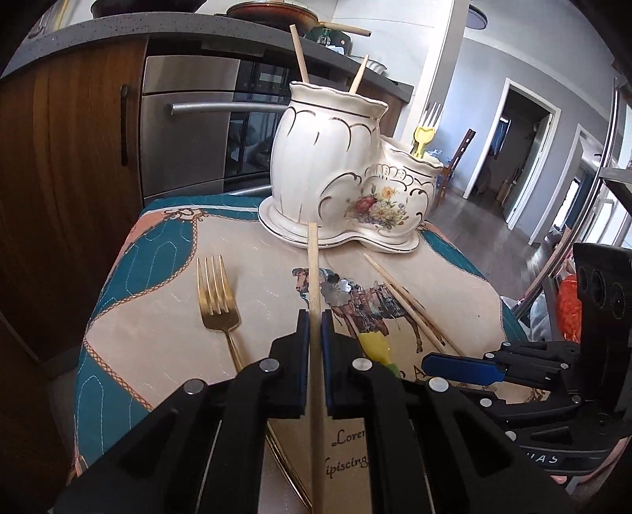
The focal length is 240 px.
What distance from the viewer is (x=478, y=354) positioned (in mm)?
177

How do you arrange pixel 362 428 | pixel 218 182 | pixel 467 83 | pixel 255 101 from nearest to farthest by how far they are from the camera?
pixel 362 428
pixel 255 101
pixel 218 182
pixel 467 83

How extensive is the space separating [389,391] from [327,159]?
0.518 ft

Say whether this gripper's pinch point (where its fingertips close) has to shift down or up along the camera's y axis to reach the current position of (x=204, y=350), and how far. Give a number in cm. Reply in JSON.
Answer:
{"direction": "down", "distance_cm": 2.4}

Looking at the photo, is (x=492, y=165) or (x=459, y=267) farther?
(x=492, y=165)

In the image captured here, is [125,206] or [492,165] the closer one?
[125,206]

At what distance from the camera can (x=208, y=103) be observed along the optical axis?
0.354 m

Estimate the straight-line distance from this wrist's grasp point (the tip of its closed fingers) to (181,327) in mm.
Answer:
91

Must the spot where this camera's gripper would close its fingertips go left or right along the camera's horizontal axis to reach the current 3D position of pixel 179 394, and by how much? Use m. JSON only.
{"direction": "left", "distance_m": 0.042}

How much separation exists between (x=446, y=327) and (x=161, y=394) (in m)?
0.234

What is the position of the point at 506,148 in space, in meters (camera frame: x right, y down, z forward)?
(3.652, -2.085, 3.121)

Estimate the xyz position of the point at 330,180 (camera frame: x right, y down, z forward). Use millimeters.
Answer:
(13, -61, 181)

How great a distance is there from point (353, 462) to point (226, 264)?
0.178m

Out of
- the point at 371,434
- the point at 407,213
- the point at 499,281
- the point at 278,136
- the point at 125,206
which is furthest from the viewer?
the point at 499,281

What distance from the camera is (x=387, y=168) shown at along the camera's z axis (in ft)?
0.659

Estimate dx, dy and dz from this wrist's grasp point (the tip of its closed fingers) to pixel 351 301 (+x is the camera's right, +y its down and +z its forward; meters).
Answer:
(0.033, 0.001, 0.074)

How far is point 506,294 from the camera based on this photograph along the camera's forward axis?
51.56 inches

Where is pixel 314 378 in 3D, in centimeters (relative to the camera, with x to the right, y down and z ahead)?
(0.1, 5.6, 10.4)

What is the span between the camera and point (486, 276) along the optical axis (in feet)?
4.613

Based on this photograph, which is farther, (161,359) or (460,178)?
(460,178)

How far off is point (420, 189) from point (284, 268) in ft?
0.481

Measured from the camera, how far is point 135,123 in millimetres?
298

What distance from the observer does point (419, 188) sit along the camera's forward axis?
205 mm

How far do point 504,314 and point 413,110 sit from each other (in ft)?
3.324

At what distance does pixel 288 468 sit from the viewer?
93 millimetres

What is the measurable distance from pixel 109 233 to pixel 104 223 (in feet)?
0.089

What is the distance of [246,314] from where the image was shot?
169 mm
